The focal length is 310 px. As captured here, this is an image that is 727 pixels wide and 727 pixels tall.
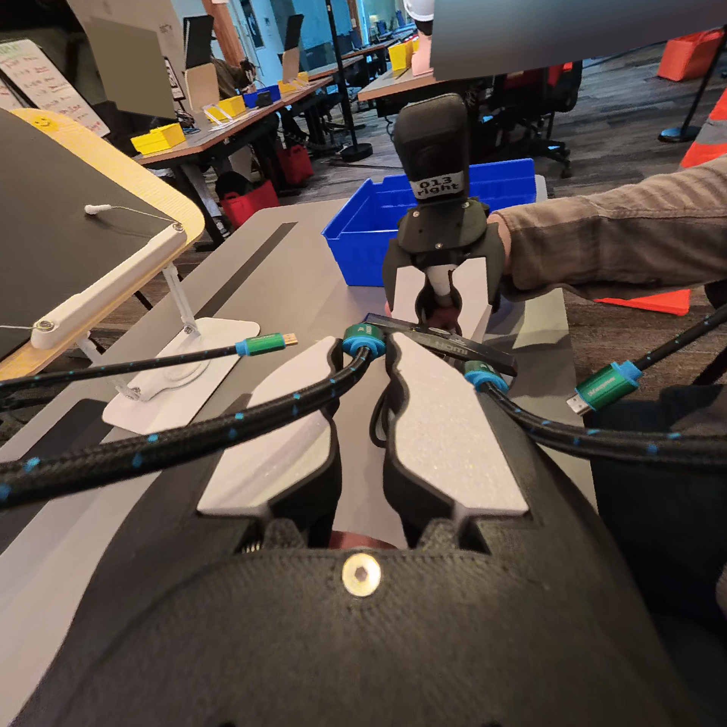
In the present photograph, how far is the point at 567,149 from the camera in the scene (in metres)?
2.310

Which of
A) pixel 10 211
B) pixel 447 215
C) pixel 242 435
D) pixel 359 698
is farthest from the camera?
pixel 10 211

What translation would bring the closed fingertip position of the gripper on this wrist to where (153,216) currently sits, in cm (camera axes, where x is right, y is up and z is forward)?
(-26.5, 17.6, 24.3)

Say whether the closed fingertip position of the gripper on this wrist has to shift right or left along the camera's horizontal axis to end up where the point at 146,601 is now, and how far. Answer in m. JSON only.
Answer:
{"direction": "left", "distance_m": 0.035}

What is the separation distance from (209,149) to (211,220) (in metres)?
0.495

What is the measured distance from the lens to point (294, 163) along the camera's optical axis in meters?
3.235

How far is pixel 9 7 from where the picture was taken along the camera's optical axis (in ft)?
15.090

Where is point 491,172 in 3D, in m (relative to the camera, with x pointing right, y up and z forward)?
(0.210, 0.315, 0.502)

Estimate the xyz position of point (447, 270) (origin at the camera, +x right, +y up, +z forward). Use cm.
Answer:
(7.1, 7.9, 25.8)

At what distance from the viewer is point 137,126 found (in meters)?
2.406

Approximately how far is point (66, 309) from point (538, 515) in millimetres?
404

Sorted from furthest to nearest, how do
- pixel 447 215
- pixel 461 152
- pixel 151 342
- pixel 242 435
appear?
pixel 151 342 > pixel 447 215 > pixel 461 152 > pixel 242 435

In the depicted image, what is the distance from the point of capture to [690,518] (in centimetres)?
25.0

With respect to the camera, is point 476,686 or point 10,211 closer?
point 476,686

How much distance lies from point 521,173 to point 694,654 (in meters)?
0.578

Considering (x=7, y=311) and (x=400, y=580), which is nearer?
(x=400, y=580)

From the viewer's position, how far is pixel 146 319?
0.622 meters

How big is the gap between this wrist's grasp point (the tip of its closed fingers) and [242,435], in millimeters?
86

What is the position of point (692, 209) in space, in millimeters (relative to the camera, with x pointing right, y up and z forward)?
(286, 134, 265)

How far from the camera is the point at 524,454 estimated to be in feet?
0.241

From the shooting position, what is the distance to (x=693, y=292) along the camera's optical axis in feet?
4.049

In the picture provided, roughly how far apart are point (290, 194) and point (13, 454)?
3358 mm

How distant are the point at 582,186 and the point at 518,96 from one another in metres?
0.697

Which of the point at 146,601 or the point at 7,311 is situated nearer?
the point at 146,601

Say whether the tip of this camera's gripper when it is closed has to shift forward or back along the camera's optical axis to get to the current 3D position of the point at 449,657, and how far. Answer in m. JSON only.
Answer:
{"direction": "back", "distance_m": 0.102}

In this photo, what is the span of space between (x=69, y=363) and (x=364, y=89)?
7.663 feet

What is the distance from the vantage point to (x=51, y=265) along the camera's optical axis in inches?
12.42
